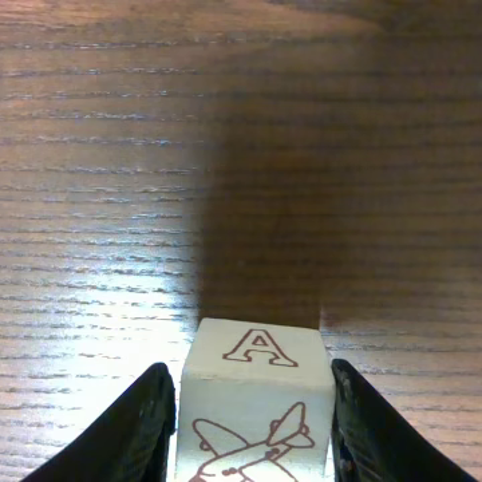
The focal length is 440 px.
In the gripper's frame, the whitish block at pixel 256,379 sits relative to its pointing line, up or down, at 1.3 cm up.
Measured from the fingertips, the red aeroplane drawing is 1.4 cm away.
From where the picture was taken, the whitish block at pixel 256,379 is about 8.2 cm away.
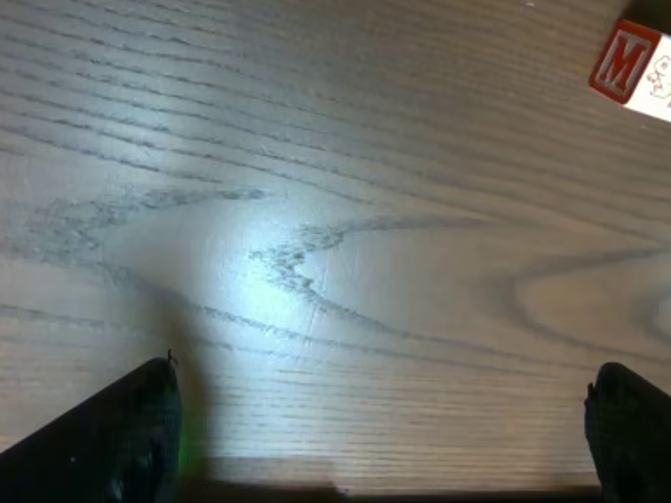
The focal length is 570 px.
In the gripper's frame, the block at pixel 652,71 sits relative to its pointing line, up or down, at 1.9 cm up.
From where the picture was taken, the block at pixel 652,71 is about 21.3 cm away.
